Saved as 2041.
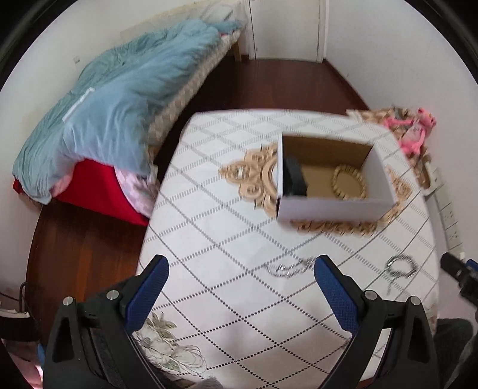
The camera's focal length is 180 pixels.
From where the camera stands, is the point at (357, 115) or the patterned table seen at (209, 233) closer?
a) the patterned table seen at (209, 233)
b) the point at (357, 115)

a)

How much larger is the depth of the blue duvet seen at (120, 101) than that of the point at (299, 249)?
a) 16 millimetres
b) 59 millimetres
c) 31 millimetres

b)

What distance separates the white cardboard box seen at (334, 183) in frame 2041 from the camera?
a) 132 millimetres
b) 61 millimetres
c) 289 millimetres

c)

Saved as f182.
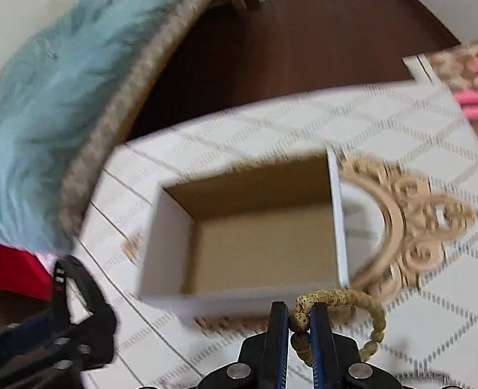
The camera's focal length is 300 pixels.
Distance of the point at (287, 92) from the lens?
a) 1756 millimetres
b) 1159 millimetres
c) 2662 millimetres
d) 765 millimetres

b)

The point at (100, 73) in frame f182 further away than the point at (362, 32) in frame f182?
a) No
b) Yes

a)

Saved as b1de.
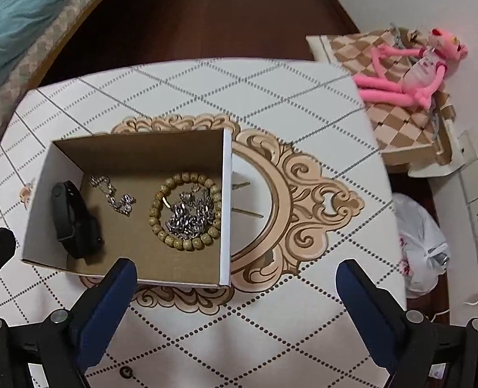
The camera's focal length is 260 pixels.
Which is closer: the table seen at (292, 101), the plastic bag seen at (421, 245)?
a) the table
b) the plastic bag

a)

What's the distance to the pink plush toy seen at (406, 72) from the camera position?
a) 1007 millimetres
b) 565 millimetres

b)

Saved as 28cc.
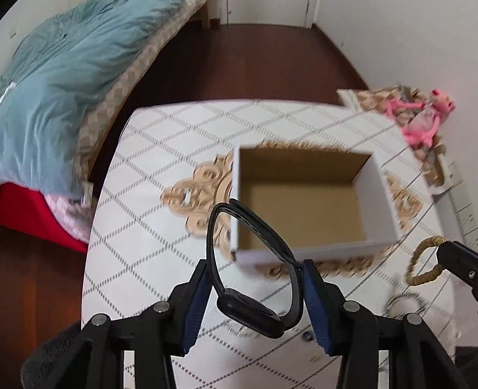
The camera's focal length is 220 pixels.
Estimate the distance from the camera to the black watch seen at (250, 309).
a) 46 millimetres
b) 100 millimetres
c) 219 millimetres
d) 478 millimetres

b)

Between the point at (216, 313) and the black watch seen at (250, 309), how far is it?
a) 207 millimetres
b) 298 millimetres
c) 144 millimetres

c)

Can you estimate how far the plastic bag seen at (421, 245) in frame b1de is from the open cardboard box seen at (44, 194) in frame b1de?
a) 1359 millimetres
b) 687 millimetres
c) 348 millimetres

b)

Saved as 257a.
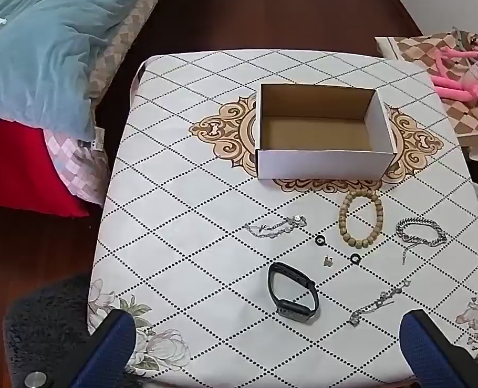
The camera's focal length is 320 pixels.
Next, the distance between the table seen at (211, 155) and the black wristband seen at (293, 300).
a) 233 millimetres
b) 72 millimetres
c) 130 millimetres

a)

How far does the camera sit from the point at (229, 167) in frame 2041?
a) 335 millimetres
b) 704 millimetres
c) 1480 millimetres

a)

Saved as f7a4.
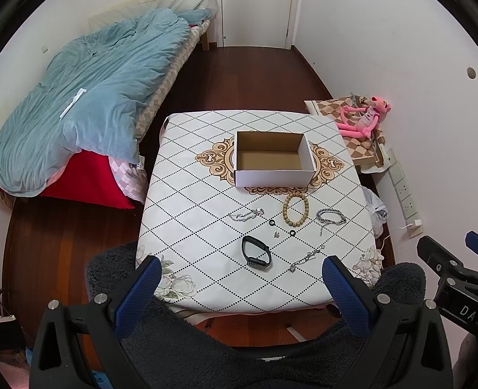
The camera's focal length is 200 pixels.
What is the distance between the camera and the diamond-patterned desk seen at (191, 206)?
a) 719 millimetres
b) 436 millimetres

b)

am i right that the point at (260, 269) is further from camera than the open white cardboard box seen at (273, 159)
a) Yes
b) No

b)

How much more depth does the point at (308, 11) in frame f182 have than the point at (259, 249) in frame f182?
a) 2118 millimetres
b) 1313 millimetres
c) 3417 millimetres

b)

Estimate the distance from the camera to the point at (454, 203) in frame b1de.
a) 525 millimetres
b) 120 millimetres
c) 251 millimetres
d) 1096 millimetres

a)

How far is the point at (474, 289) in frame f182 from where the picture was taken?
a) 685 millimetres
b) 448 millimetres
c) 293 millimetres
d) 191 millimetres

d)

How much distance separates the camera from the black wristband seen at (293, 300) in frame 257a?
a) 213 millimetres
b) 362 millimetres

b)

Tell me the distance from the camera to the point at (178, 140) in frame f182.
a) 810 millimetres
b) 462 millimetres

b)

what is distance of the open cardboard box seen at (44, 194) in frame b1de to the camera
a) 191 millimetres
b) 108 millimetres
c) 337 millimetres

a)

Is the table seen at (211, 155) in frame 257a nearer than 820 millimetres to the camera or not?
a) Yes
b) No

a)

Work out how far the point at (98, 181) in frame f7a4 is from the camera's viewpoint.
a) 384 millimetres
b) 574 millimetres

b)

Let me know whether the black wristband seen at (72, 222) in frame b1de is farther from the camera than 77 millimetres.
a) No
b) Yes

b)

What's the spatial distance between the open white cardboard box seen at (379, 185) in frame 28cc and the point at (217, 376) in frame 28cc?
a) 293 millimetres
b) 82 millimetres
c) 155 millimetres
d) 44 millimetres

a)

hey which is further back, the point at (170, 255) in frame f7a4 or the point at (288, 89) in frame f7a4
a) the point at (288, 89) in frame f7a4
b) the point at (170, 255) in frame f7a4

a)

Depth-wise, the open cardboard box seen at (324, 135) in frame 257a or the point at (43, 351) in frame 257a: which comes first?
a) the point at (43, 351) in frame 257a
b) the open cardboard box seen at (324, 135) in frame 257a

a)

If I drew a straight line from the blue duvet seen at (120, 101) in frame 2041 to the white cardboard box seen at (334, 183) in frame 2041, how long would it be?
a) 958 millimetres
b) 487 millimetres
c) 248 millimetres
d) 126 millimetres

b)

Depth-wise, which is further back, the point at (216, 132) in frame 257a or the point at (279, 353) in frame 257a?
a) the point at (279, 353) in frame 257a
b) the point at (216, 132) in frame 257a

b)

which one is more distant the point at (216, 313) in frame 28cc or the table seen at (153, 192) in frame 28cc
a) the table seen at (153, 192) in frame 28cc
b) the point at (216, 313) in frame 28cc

a)

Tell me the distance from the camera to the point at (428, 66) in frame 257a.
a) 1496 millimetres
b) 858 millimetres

b)

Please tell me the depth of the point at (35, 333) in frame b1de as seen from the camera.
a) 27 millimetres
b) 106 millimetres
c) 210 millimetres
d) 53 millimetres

d)

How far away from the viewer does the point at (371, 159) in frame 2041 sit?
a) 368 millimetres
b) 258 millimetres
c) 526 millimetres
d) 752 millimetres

b)

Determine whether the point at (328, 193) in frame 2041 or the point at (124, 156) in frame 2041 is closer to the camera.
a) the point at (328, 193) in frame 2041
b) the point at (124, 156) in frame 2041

a)

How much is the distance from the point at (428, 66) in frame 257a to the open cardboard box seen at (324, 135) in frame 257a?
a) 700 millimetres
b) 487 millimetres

a)

